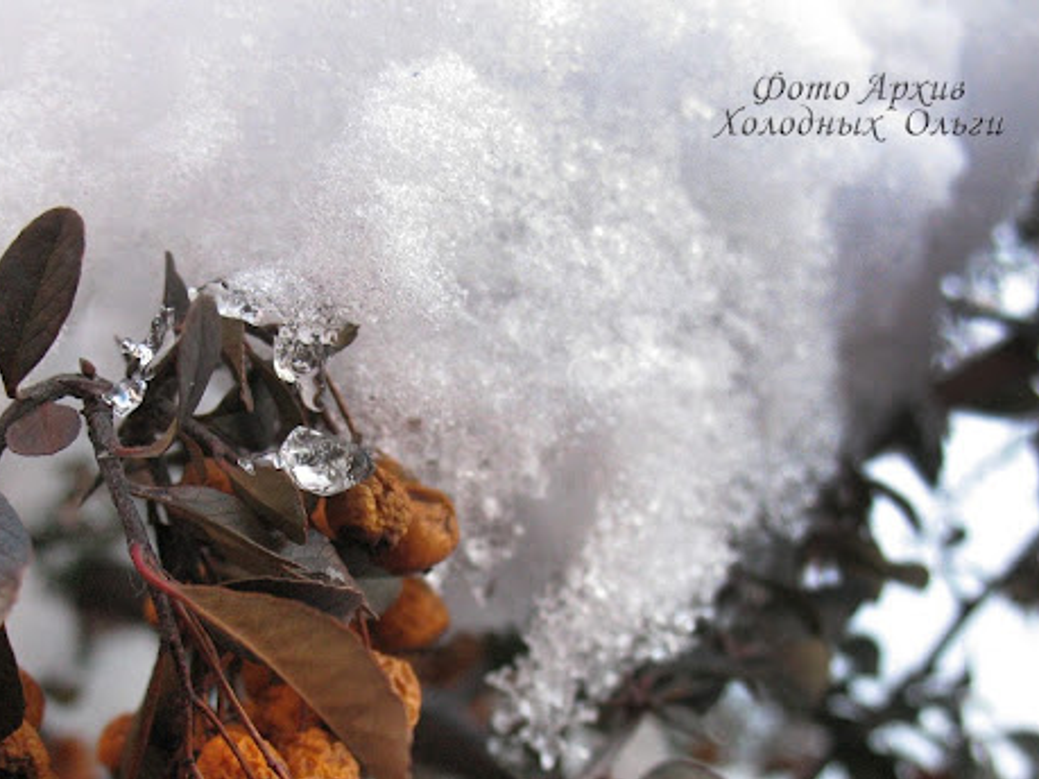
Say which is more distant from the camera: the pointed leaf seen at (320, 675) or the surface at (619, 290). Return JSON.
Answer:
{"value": "surface at (619, 290)"}
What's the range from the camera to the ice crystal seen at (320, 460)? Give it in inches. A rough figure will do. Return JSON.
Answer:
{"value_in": 4}
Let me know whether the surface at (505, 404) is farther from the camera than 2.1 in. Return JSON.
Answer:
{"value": true}
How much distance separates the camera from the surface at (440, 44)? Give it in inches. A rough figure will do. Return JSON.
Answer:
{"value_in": 5}
